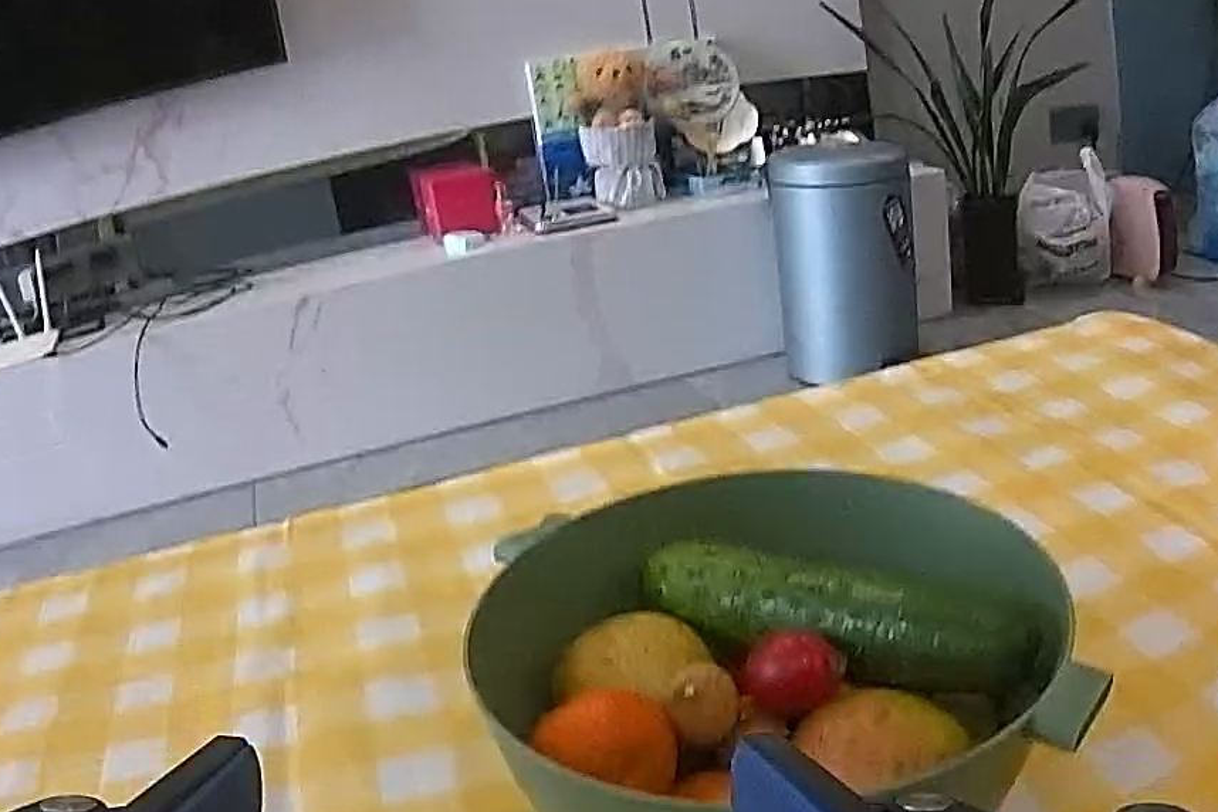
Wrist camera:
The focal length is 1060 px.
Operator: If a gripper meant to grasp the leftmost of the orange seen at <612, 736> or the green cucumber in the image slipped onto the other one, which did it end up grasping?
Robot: the green cucumber
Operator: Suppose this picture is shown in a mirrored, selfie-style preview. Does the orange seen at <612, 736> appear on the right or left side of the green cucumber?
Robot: right
